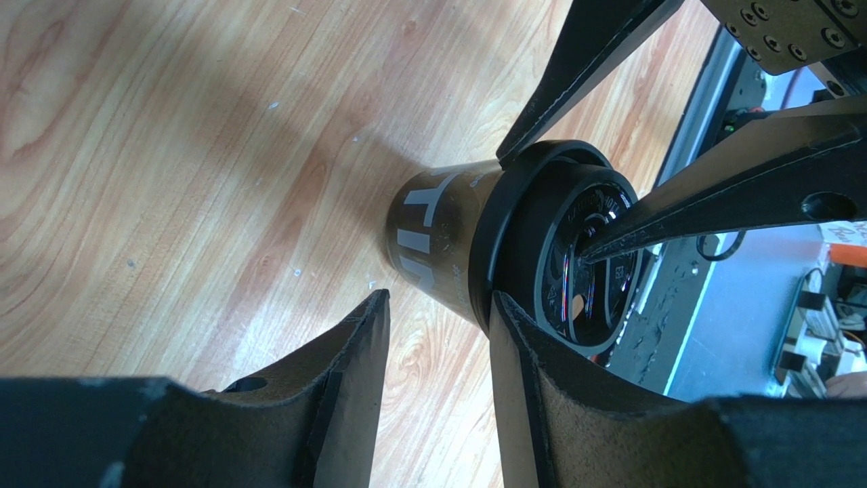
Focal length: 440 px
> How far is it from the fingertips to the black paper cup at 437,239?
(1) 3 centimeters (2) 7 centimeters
1
